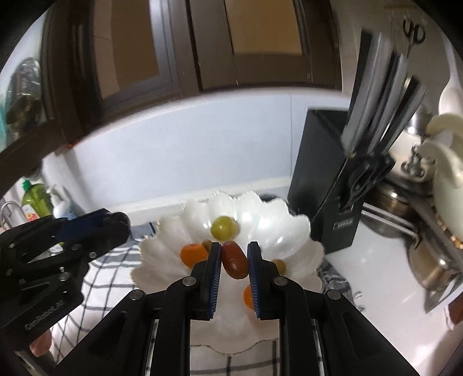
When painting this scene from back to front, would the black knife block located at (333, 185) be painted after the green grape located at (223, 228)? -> Yes
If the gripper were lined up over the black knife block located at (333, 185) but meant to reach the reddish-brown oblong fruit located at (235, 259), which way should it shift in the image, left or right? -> Left
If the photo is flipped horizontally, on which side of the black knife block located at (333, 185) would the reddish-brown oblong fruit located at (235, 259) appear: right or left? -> Right
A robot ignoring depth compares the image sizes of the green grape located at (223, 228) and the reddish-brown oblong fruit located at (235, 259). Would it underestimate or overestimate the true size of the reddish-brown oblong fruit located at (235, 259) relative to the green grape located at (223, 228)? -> Overestimate
